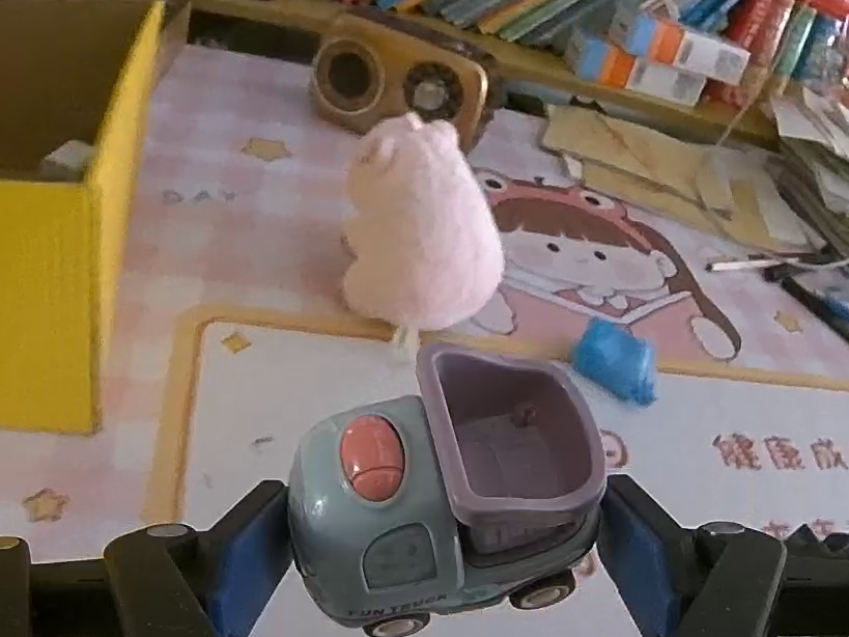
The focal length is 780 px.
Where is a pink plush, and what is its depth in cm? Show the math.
Position in the image: (422, 233)
Endpoints: (368, 133), (447, 328)
Apparent span = √((447 − 368)² + (328 − 133)²) = 210 px
True span ≈ 10.5 cm
Depth = focal length × true span ÷ apparent span = 780 × 10.5 ÷ 210 = 39.0 cm
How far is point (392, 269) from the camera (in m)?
0.37
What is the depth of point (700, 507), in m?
0.36
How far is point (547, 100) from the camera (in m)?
0.75
